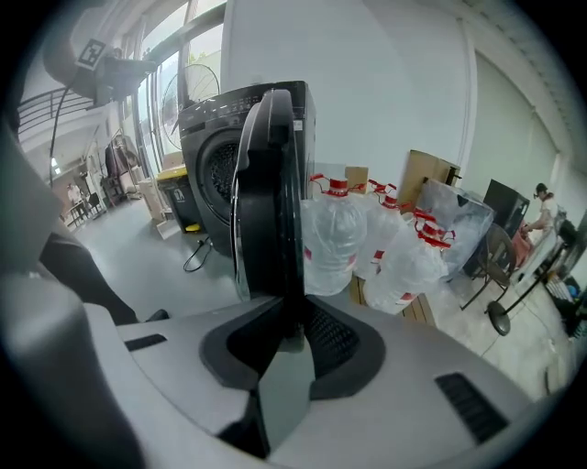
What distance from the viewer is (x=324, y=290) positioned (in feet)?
2.145

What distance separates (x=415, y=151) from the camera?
936 millimetres

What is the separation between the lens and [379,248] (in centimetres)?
71.0

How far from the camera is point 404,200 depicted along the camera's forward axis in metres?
1.193

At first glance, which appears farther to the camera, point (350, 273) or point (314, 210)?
point (350, 273)

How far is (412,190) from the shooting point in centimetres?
112.2

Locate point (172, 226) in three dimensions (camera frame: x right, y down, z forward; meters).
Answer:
(-1.300, -0.017, 1.161)

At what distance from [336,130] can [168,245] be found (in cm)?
176.6

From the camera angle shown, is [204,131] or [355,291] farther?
[355,291]

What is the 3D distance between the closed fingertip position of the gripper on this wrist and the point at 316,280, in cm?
56.9

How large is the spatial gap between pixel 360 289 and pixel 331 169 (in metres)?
0.915

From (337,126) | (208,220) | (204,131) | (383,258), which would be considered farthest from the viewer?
(337,126)

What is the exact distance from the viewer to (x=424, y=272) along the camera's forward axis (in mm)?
423

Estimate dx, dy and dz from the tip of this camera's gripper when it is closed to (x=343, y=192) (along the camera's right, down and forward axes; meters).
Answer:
(0.179, -0.187, 0.393)

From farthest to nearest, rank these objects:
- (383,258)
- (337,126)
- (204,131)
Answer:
(337,126) → (383,258) → (204,131)

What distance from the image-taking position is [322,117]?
98.8 cm

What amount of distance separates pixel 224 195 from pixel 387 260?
896mm

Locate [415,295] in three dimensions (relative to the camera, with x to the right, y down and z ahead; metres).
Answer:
(0.555, 0.315, 0.496)

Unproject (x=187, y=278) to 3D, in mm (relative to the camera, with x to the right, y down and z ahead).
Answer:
(-712, 322, 732)

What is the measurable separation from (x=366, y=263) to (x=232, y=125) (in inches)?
38.83

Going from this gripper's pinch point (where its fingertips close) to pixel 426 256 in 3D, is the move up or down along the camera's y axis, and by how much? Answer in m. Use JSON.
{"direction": "down", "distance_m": 0.057}

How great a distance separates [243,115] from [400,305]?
109.4cm

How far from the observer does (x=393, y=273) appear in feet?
1.764

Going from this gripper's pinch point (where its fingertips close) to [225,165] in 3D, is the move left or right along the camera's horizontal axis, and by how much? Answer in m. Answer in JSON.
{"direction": "left", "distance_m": 0.345}

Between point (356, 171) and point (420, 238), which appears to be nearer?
point (420, 238)

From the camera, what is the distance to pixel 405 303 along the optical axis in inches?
21.29

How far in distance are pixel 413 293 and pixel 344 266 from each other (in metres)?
0.360
